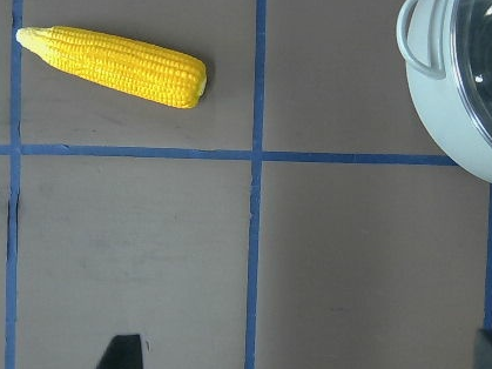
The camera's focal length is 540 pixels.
Before I pick it up, is the corn wider than 3 cm? Format: JSON
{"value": true}

Could you tell me how long the corn is in the real world? Give it in cm. Format: JSON
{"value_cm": 18.5}

How far from the camera would you say the corn is? Give it in cm. Format: JSON
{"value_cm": 49.2}

